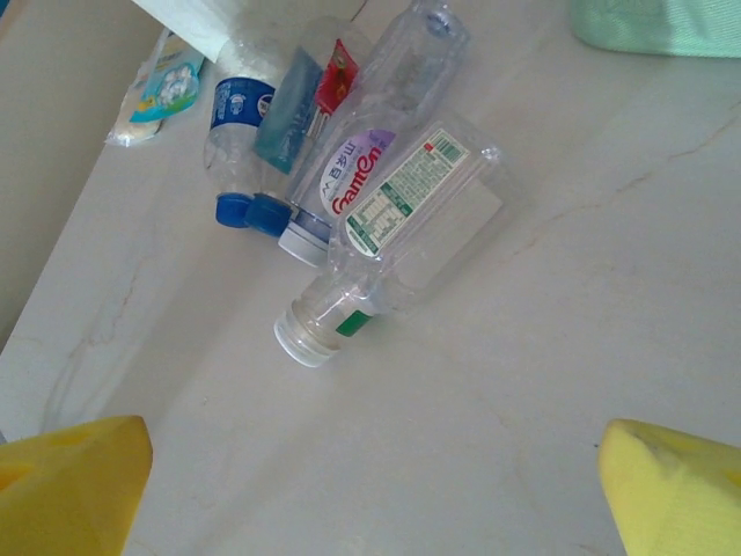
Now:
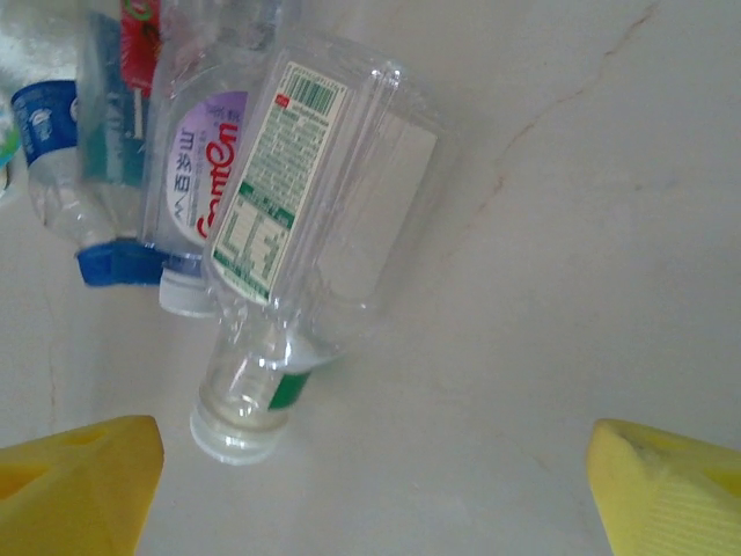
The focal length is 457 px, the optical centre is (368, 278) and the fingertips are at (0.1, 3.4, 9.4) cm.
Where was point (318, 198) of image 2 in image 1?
[430, 207]
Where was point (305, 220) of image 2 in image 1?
[418, 215]
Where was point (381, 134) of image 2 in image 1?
[469, 190]
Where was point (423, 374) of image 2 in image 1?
[441, 348]
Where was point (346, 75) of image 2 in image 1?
[471, 147]
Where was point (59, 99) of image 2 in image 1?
[253, 92]
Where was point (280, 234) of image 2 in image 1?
[399, 218]
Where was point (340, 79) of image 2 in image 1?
[467, 147]
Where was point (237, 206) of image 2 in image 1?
[376, 195]
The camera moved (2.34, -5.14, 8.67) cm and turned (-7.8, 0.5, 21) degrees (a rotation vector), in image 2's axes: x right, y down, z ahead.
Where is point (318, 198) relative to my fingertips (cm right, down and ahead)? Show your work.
In image 1: (430, 207)
Lens distortion: small
With the camera's turn undone = (430, 207) rotated by (7.8, -0.5, -21) degrees = (386, 125)
Disparity in y = 125 − 198 = -73 px
Pixels from centre = 125 − 278 = -153 px
Depth = (focal length × move down − pixels from centre × move ahead) / disparity = (457 × (-5.14) − (-153) × 8.67) / (-73) = (-2348.98 − (-1326.51)) / (-73) = -1022.47 / (-73) = 14.0 cm
Right of the camera = (x − centre x) × depth / focal length = (318 − 368) × 14.0 / 457 = -1.5 cm
Down from the camera = (y − centre y) × depth / focal length = (198 − 278) × 14.0 / 457 = -2.5 cm
From the fingertips = (right, down, depth) − fingertips = (-1.5, -2.5, 14.0) − (0.1, 3.4, 9.4) = (-1.6, -5.9, 4.6) cm
Between the fingers? no
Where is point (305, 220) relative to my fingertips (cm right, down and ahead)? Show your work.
In image 1: (418, 215)
Lens distortion: small
With the camera's turn undone = (418, 215) rotated by (7.8, -0.5, -21) degrees = (377, 138)
Disparity in y = 138 − 220 = -82 px
Pixels from centre = 138 − 278 = -140 px
Depth = (focal length × move down − pixels from centre × move ahead) / disparity = (457 × (-5.14) − (-140) × 8.67) / (-82) = (-2348.98 − (-1213.8)) / (-82) = -1135.18 / (-82) = 13.8 cm
Right of the camera = (x − centre x) × depth / focal length = (305 − 368) × 13.8 / 457 = -1.9 cm
Down from the camera = (y − centre y) × depth / focal length = (220 − 278) × 13.8 / 457 = -1.8 cm
From the fingertips = (right, down, depth) − fingertips = (-1.9, -1.8, 13.8) − (0.1, 3.4, 9.4) = (-2.0, -5.2, 4.4) cm
Between the fingers? no
